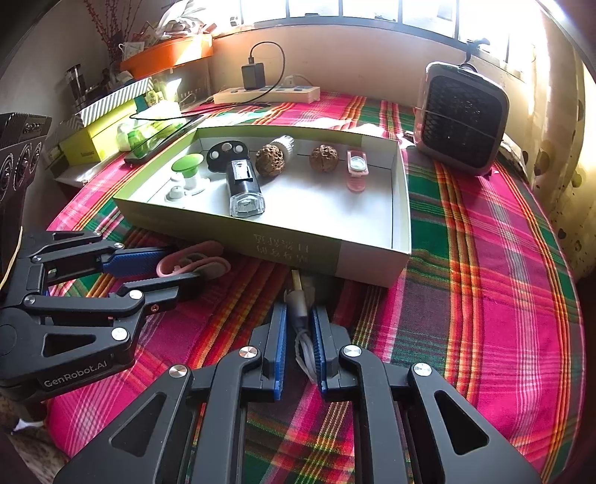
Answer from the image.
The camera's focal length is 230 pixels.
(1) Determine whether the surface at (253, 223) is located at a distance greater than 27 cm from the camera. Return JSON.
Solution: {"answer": false}
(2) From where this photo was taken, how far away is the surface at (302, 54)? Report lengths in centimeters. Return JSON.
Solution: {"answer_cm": 42.4}
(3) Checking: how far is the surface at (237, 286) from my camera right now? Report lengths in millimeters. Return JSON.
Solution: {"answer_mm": 143}
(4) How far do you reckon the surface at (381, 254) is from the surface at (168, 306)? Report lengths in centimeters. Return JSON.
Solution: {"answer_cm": 11.7}
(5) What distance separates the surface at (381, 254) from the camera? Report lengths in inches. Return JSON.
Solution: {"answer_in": 4.5}
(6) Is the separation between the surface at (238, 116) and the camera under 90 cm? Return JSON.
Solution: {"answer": true}
